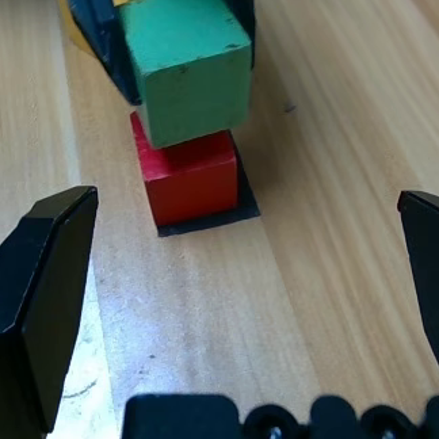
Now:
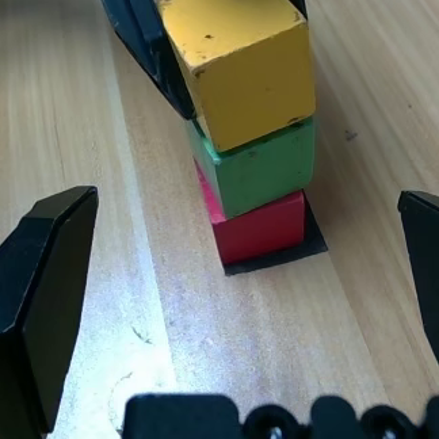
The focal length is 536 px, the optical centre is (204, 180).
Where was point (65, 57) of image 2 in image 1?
[10, 19]
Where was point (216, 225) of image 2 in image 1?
[148, 183]
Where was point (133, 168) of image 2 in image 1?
[73, 131]
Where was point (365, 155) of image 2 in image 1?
[302, 126]
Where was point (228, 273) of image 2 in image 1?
[161, 234]
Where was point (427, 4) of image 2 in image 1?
out of view
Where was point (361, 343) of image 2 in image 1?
[286, 303]
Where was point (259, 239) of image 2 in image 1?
[192, 200]
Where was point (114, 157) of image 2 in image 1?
[54, 119]
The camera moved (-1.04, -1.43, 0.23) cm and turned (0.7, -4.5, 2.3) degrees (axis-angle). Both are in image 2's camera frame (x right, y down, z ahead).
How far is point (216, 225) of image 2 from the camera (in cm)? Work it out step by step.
In image 1: (148, 183)
Lens distortion: small
Corrected for the turn = (148, 183) rotated by (-0.7, 4.5, -2.3) degrees = (191, 191)
Shift in y = 191 - 225 = -34 px
Pixels from centre = 191 - 180 = 11 px
Depth = (focal length * move down - pixels from centre * move ahead) / shift = (536 * (-1.43) - 11 * 0.23) / (-34) = (-766.48 - 2.53) / (-34) = -769.01 / (-34) = 22.6 cm
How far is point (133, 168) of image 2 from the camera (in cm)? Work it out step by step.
In image 1: (73, 131)
Lens distortion: small
Corrected for the turn = (73, 131) rotated by (-0.7, 4.5, -2.3) degrees = (115, 143)
Shift in y = 143 - 168 = -25 px
Pixels from centre = 143 - 180 = -37 px
Depth = (focal length * move down - pixels from centre * move ahead) / shift = (536 * (-1.43) - (-37) * 0.23) / (-25) = (-766.48 - (-8.51)) / (-25) = -757.97 / (-25) = 30.3 cm
